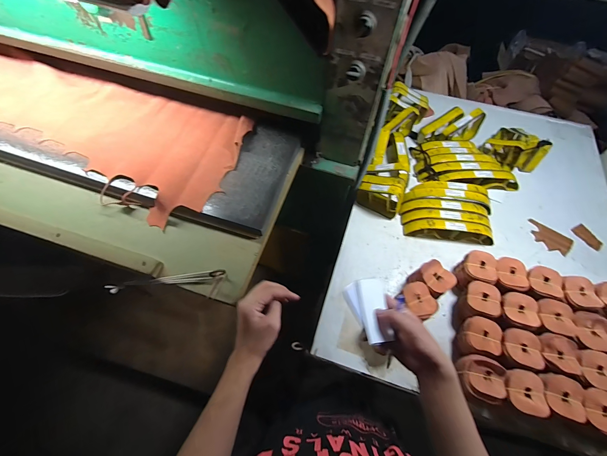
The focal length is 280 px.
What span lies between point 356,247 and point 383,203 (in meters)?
0.159

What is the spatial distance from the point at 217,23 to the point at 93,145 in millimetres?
407

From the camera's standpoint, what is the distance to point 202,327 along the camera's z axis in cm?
133.4

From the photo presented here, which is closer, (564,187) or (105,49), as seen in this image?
(105,49)

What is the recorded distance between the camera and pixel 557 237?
0.747 meters

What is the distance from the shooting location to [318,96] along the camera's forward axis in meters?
0.573

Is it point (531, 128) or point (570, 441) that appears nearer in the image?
point (570, 441)

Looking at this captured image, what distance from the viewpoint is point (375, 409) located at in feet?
3.944

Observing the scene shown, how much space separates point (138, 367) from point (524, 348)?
4.684ft

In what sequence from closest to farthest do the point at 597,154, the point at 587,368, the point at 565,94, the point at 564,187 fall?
1. the point at 587,368
2. the point at 564,187
3. the point at 597,154
4. the point at 565,94

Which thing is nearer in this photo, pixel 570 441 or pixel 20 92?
pixel 570 441

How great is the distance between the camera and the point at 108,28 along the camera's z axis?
0.598 metres

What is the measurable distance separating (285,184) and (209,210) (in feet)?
0.603

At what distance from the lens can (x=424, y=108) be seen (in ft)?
3.128

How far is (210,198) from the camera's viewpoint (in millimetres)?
589

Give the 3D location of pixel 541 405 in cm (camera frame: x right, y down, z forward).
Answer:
(43.2, 32.2, 50.0)

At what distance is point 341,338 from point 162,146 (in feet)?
2.018

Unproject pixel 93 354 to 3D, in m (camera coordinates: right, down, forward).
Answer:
(-0.924, 0.557, 1.213)

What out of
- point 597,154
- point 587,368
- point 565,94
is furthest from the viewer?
point 565,94

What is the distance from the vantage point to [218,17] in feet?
1.653

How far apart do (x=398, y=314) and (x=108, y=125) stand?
789 mm

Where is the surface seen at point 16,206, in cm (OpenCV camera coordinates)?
(-61.8, -4.6, 59.2)

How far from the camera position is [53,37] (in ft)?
2.163
